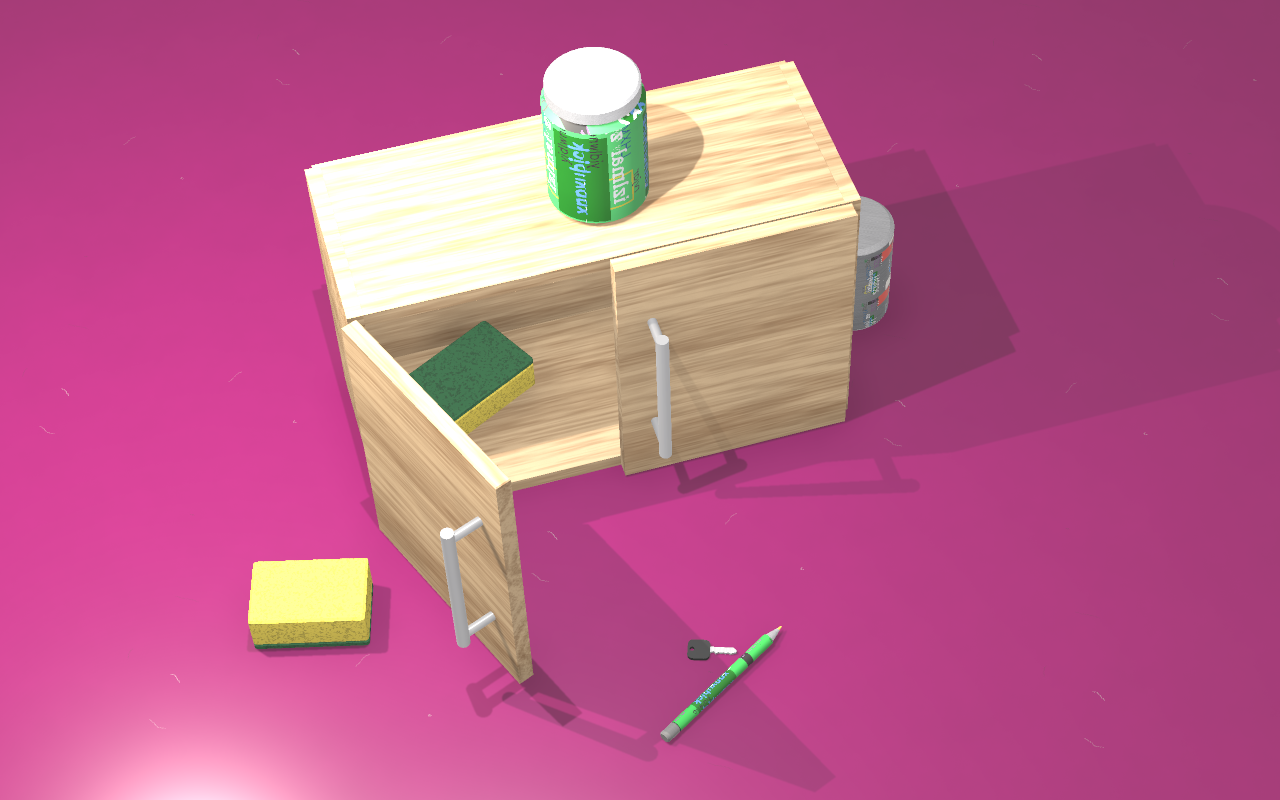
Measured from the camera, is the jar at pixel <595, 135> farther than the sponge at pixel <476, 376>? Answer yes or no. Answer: No.
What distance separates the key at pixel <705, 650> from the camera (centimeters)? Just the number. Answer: 196
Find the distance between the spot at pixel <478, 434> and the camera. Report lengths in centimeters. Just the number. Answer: 210
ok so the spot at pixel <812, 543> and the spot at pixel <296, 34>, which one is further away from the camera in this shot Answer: spot at pixel <296, 34>
